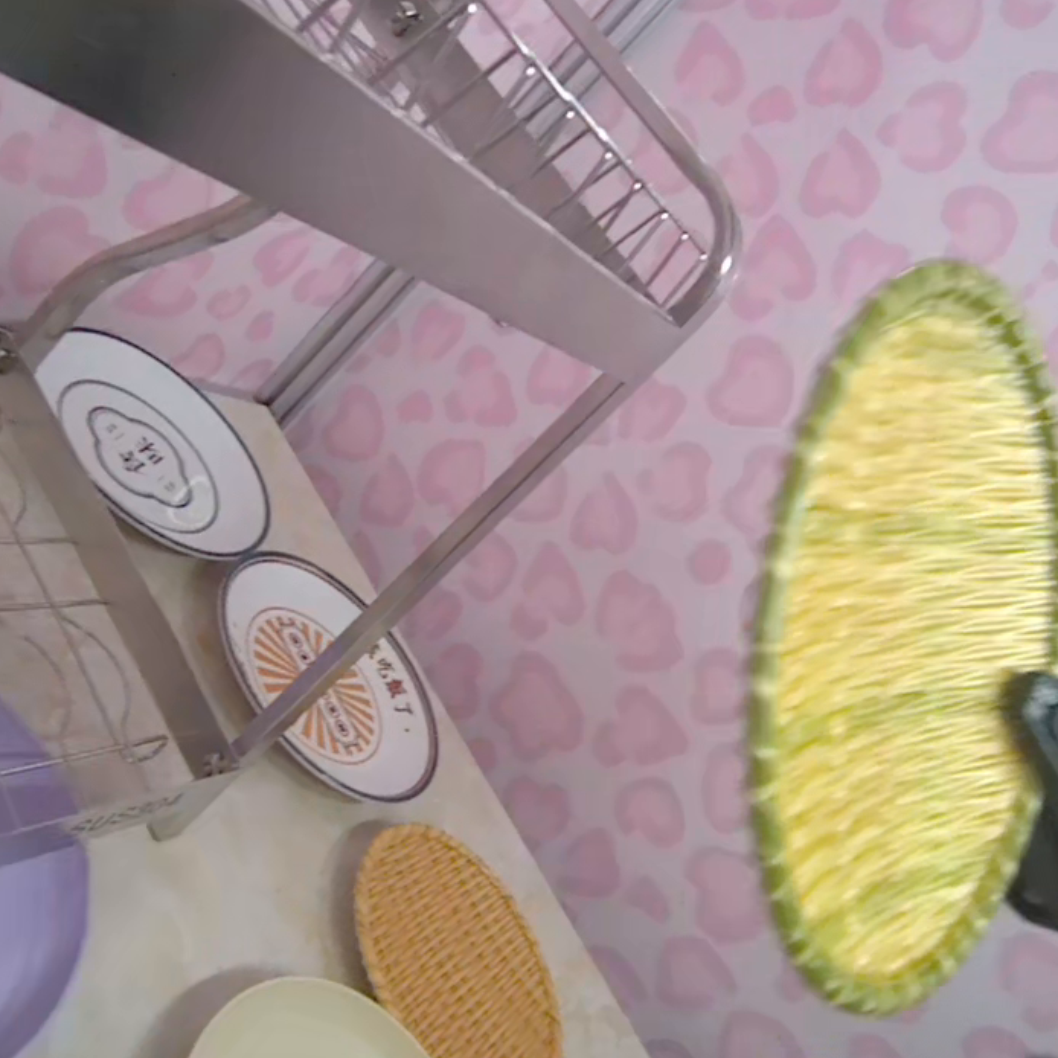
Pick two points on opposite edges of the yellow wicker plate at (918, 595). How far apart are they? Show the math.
Actual span ≈ 17.2 cm
Opposite edges: (850, 1008), (971, 267)
Span in pixels = √((971 - 850)² + (1008 - 267)²) = 751 px
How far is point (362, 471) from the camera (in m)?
0.99
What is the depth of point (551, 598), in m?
0.90
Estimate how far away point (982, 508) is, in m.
0.29
